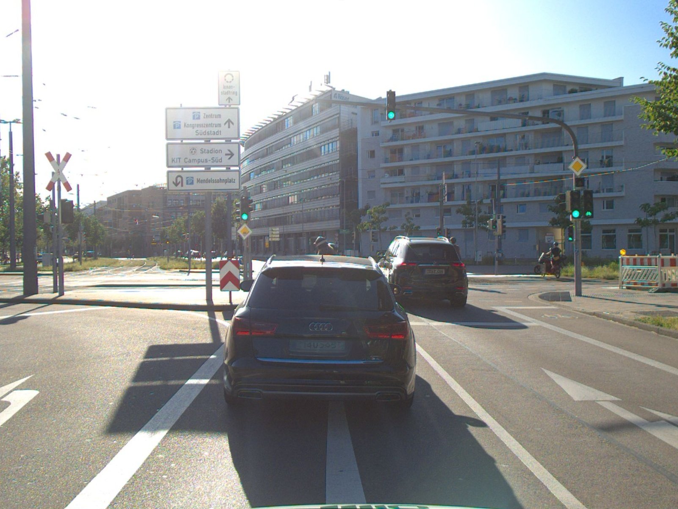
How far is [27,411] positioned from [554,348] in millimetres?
7607

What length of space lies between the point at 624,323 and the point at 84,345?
34.7 ft

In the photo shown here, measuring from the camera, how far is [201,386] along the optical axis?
7.66 meters

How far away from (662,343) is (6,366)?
33.5ft

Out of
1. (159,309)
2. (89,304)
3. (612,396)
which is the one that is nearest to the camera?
(612,396)

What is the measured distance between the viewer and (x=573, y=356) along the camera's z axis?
33.0ft

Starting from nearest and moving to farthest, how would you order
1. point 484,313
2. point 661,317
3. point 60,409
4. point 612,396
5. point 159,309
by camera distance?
point 60,409, point 612,396, point 661,317, point 484,313, point 159,309

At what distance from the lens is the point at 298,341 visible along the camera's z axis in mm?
5941

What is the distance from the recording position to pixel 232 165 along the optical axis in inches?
727

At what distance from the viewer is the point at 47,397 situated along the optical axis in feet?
23.8

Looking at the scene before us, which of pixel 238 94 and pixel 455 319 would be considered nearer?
pixel 455 319

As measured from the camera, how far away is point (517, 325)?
546 inches

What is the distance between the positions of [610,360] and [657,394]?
2311 mm

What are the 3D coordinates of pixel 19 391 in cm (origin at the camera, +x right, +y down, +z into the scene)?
(-366, 149, 784)

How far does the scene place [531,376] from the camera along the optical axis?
853cm

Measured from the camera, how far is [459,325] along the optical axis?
13.8 m

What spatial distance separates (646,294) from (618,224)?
63.5 metres

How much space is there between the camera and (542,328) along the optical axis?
13398 mm

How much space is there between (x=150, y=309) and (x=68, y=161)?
7.40 meters

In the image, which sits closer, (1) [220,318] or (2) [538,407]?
(2) [538,407]

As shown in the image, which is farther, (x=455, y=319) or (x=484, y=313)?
(x=484, y=313)

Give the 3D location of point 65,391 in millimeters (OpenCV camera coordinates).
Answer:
(-3036, 1443, 7598)

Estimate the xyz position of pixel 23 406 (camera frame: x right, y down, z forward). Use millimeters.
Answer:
(-3233, 1482, 7019)
